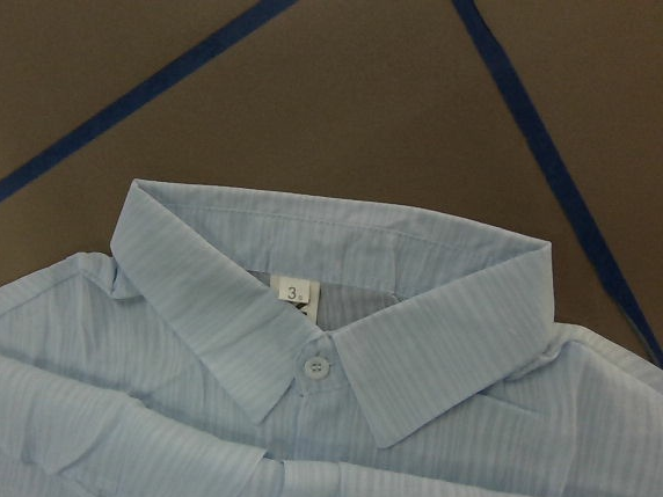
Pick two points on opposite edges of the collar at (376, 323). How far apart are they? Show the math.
Physical size ≈ 19.7 cm
Opposite edges: (126, 275), (538, 354)
Apparent size = √((538 - 126)² + (354 - 275)²) = 420 px
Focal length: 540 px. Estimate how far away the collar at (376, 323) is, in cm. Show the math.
Depth = focal length × physical size / apparent size = 540 × 19.7 / 420 = 25.3 cm
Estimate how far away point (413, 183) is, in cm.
25.3
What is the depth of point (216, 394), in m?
0.270
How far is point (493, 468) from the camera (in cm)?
24.6
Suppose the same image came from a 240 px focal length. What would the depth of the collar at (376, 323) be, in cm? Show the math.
Depth = focal length × physical size / apparent size = 240 × 19.7 / 420 = 11.3 cm
